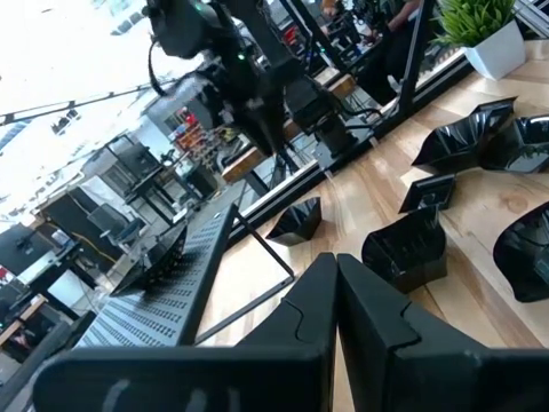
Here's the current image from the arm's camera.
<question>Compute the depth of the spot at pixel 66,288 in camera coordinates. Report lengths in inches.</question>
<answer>139.8 inches</answer>
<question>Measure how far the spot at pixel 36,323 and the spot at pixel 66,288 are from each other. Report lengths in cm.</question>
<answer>35.7 centimetres</answer>
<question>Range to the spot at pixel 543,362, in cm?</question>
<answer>3.3 centimetres</answer>
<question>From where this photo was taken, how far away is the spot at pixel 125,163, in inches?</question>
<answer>163.6 inches</answer>
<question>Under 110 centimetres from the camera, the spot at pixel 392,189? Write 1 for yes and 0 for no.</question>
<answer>1</answer>
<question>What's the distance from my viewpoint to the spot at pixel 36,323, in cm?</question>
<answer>332.9 centimetres</answer>
